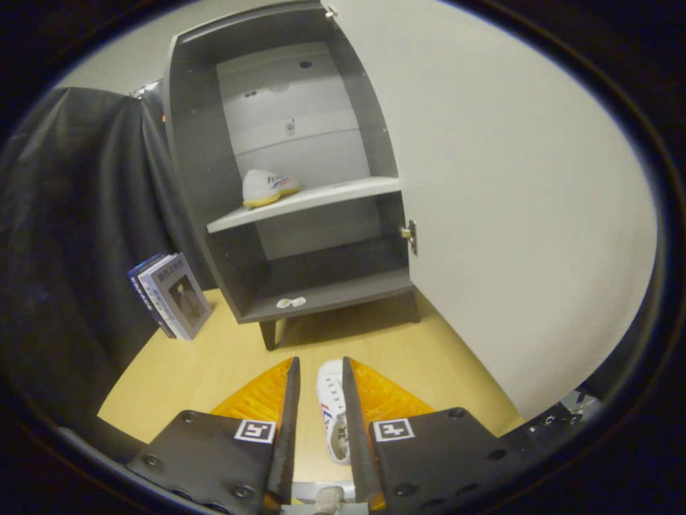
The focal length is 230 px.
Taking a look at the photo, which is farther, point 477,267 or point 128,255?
point 128,255

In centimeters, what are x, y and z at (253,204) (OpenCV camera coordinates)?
(-15.2, -10.5, 37.3)

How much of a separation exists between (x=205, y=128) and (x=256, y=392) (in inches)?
21.05

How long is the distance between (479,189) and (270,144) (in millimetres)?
555

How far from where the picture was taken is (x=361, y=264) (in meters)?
0.55

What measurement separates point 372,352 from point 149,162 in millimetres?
1238

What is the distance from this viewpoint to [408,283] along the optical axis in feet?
1.41

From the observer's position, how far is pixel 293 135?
54.3 cm

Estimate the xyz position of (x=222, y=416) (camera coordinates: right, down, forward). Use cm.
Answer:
(-4.4, 6.9, 5.9)

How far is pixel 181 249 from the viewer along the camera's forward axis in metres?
0.92

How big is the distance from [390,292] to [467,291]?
0.596ft

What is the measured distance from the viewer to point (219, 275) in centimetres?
36.2

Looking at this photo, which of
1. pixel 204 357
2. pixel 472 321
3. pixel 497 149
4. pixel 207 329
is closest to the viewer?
pixel 497 149

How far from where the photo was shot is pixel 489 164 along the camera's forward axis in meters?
0.16

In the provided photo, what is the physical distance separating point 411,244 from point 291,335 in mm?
350

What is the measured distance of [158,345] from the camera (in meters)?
0.51

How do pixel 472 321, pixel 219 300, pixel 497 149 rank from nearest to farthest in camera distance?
pixel 497 149
pixel 472 321
pixel 219 300

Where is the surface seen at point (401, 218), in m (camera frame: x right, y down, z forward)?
(0.114, -0.086, 0.435)

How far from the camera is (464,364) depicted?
34.3 centimetres

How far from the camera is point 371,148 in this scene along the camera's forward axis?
49.1cm

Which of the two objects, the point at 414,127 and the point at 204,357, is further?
the point at 204,357

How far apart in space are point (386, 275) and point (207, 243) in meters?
0.35

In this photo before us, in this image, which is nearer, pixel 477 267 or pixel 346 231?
pixel 477 267
